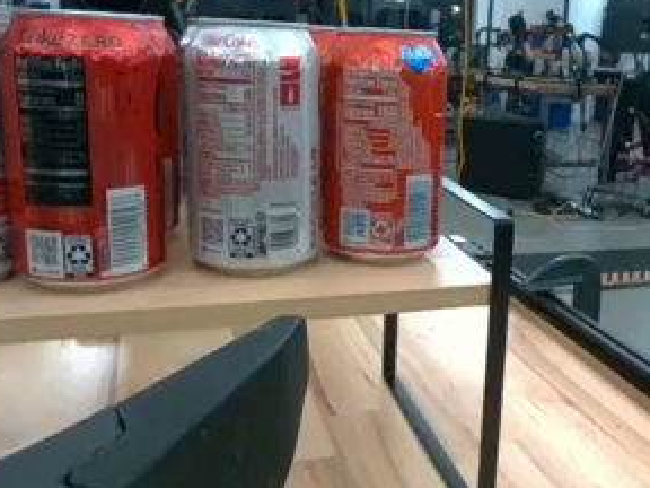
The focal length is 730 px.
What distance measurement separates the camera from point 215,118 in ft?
1.184

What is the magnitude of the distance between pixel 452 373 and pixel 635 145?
191.59 inches

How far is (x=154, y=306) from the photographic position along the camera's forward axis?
0.341 m

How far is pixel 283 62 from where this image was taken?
35.0 centimetres

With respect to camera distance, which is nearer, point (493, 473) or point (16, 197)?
point (16, 197)

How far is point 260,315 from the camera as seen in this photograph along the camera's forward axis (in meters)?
0.349

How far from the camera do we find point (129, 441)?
0.236 ft

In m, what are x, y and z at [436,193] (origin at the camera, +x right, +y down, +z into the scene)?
(0.061, -0.028, 0.392)

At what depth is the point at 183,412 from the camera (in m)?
0.078

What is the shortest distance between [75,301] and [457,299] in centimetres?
17.5

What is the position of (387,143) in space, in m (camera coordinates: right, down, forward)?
(0.032, -0.051, 0.370)

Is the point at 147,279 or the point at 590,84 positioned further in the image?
the point at 590,84

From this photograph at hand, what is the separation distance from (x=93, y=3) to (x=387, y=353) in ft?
1.141

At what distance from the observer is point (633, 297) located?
3110 millimetres

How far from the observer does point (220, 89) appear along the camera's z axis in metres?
0.356

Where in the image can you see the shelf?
(113, 306)

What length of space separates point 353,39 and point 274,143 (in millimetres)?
69

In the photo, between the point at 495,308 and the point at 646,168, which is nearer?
the point at 495,308
